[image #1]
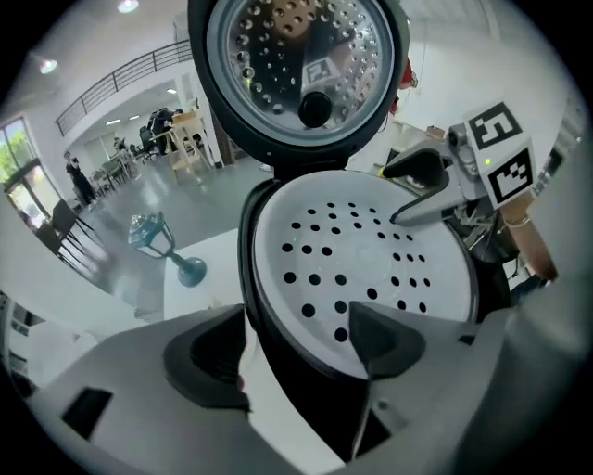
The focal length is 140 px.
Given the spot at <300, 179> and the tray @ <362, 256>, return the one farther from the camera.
the spot at <300, 179>
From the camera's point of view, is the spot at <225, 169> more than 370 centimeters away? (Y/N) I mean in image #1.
N
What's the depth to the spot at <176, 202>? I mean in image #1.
about 139.8 centimeters
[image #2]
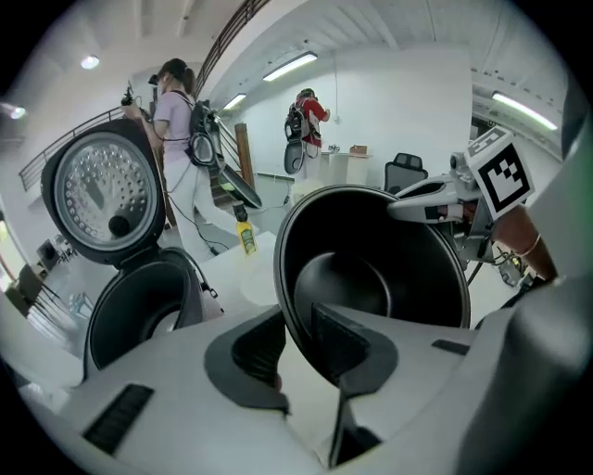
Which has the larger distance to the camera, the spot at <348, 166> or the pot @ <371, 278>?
the spot at <348, 166>
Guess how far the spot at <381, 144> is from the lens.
about 160.5 centimeters
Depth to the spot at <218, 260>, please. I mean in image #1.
about 31.8 centimeters
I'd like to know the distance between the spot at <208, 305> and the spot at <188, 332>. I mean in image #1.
about 27.1 centimeters
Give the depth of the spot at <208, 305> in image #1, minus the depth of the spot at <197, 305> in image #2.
9.0 centimeters
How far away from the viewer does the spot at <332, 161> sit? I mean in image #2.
about 222.2 centimeters
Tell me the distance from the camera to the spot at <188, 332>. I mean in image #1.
about 4.0 centimeters
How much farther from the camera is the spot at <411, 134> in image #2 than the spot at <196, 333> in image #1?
119.7 centimeters
